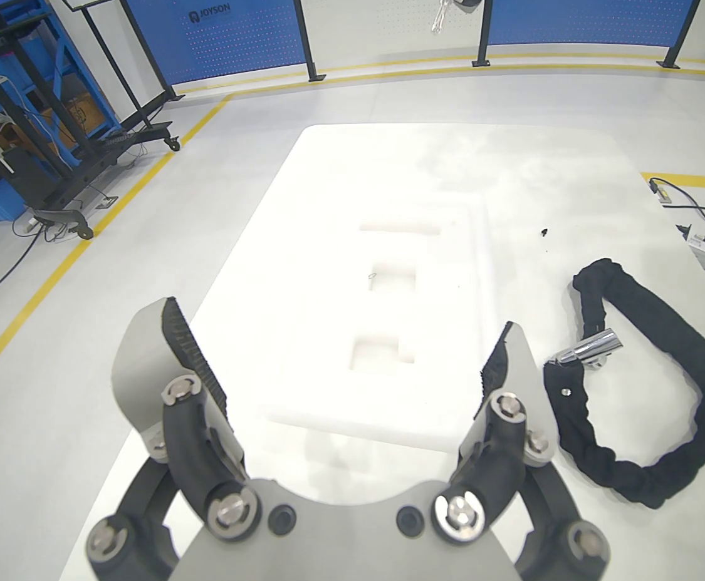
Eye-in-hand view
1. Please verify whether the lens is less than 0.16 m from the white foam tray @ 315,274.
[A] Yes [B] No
B
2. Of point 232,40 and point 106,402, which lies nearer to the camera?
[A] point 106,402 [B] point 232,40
A
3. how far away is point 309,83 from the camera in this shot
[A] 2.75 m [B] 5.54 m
A
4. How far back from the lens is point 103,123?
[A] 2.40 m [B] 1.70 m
A
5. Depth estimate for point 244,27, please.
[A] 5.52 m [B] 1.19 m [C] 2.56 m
C
